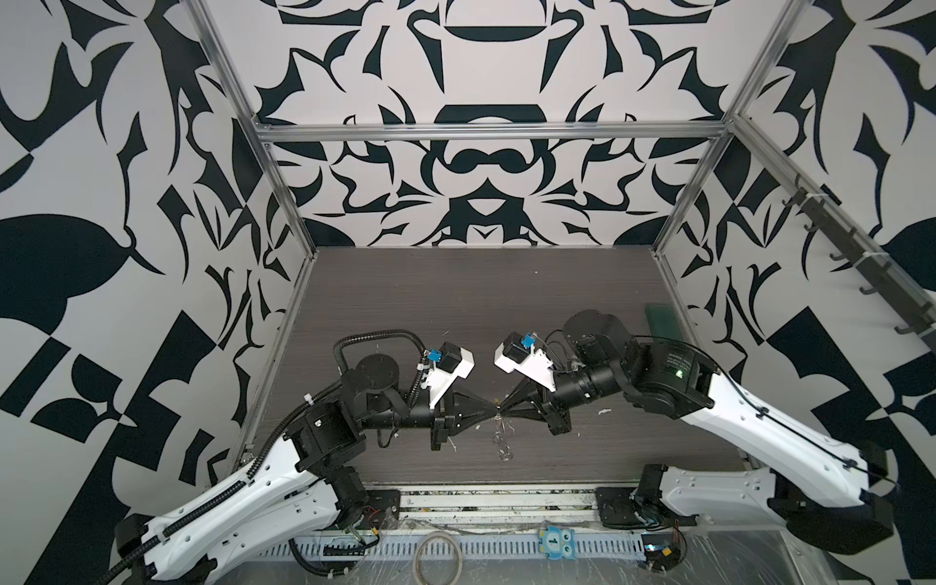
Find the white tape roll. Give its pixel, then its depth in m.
(437, 533), 0.724 m
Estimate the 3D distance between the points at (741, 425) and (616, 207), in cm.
87.1
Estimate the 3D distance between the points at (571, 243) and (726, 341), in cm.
53.1
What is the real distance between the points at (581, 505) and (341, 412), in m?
0.56
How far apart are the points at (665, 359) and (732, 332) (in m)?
0.67
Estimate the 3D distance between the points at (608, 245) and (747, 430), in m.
0.93
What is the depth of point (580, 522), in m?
0.74
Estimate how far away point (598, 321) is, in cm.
45.4
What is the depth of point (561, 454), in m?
0.83
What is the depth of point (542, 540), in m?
0.71
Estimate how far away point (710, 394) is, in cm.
42.1
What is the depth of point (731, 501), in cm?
53.4
